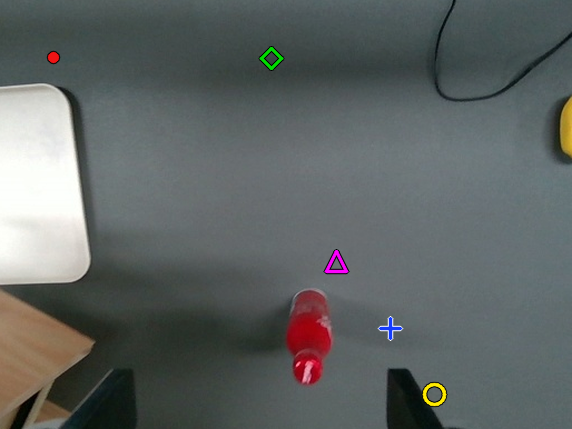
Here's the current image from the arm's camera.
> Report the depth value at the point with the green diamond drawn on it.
That's 54.8 centimetres.
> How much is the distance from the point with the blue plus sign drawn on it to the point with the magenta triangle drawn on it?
It's about 11.9 centimetres.
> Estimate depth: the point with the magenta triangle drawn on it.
I'd estimate 57.5 centimetres.
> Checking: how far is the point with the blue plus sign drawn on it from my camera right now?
About 58.2 centimetres from the camera.
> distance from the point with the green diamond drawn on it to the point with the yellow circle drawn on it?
I'd say 50.5 centimetres.
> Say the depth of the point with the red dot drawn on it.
The point with the red dot drawn on it sits about 56.2 centimetres away.
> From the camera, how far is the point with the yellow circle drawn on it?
Close to 59.1 centimetres.
